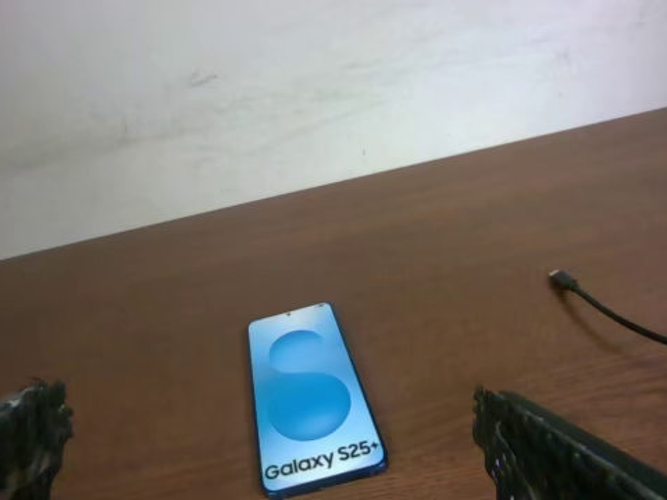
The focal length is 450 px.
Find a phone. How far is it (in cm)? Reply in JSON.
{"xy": [323, 449], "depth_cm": 27.2}
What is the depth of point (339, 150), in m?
0.60
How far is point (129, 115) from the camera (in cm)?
55.6
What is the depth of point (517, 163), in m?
0.55
